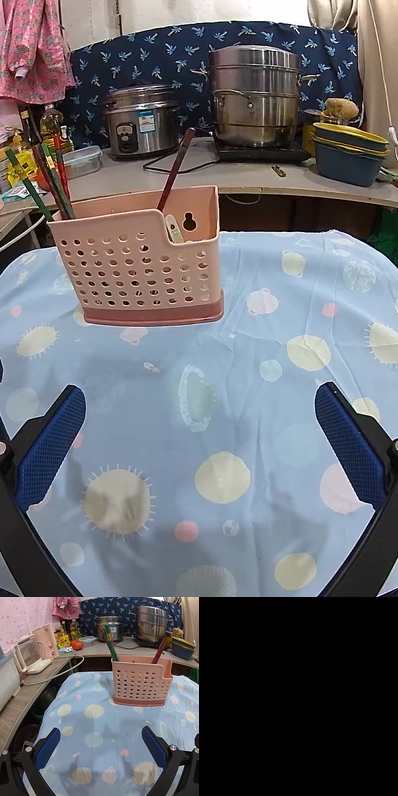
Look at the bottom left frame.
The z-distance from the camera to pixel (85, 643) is 29.2 inches.
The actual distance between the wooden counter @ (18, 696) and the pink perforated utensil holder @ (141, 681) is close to 18.4 inches.
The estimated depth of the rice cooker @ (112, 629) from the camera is 28.2 inches.
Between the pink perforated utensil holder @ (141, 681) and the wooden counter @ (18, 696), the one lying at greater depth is the wooden counter.
